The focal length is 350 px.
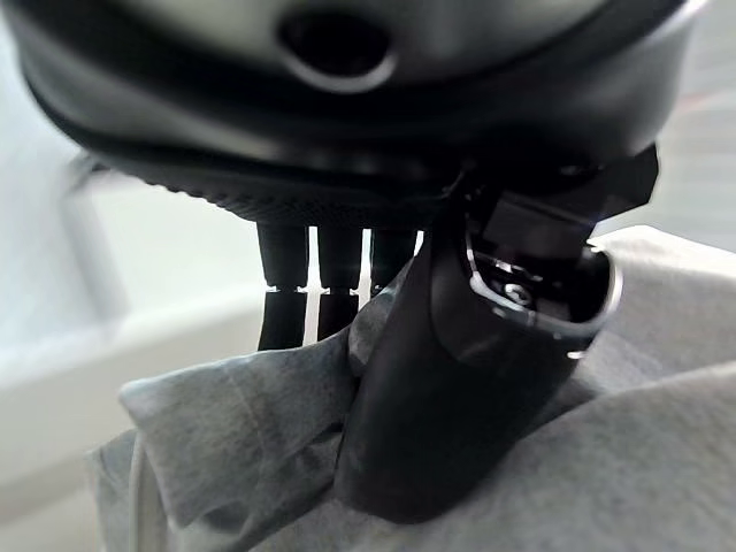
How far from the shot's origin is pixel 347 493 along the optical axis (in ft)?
0.284

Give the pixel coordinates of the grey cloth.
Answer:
(230,424)

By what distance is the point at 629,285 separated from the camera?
0.419 ft

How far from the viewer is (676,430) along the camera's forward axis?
81 mm

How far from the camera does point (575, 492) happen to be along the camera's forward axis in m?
0.076

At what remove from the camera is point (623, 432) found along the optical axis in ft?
0.272

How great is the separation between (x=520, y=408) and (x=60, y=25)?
0.092 metres

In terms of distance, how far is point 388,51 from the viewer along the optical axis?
0.166 feet

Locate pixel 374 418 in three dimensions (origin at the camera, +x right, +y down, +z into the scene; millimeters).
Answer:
(-2, 28, 76)

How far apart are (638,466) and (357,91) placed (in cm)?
9.7

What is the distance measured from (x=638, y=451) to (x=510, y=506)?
3.3 centimetres

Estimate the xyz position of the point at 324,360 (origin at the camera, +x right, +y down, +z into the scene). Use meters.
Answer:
(-0.015, 0.018, 0.090)

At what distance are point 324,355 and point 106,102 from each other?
0.213 ft

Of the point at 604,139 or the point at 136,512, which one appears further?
the point at 136,512

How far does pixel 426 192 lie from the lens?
6.6 cm

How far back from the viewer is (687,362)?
4.31 inches

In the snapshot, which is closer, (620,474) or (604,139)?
(604,139)
